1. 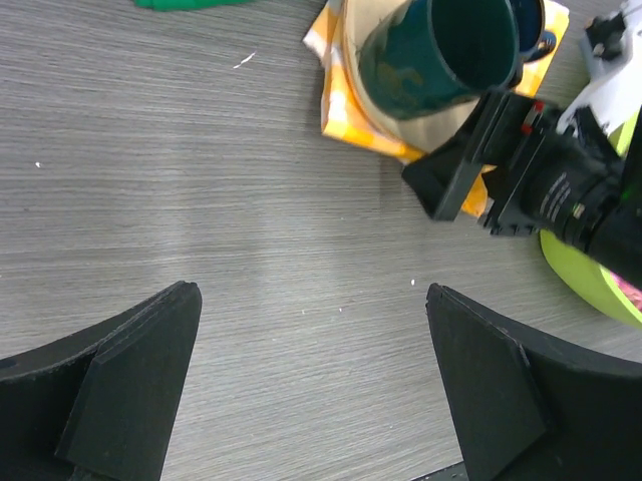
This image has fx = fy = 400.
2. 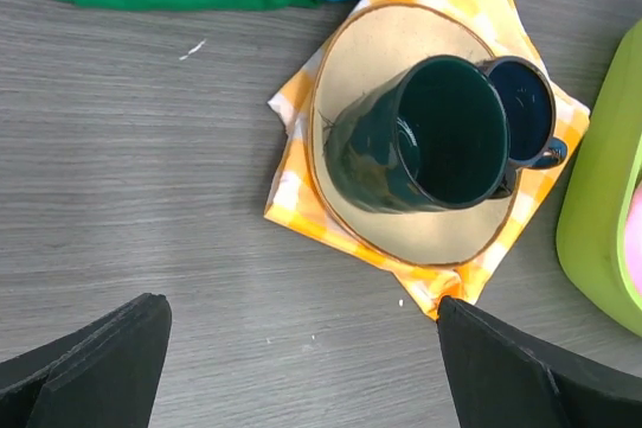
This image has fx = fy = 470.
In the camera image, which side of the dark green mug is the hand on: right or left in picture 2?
Left.
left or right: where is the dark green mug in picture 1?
Right.
